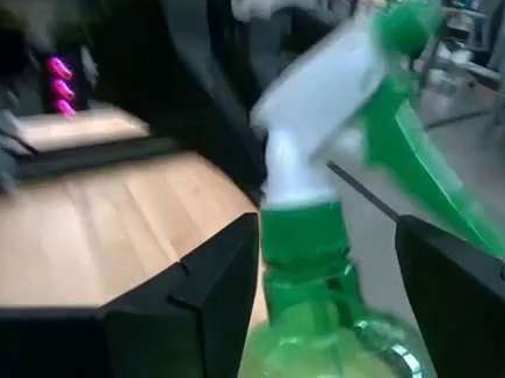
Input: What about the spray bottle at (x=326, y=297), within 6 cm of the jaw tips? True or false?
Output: true
